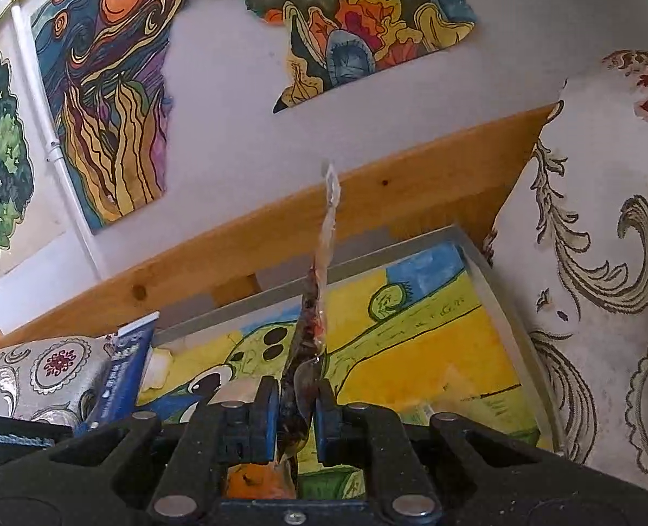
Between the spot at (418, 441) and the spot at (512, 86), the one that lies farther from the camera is the spot at (512, 86).
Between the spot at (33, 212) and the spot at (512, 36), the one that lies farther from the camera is the spot at (33, 212).
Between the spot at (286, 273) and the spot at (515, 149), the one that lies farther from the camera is the spot at (286, 273).
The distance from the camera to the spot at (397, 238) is 361mm.
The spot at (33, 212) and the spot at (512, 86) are 654mm apart.
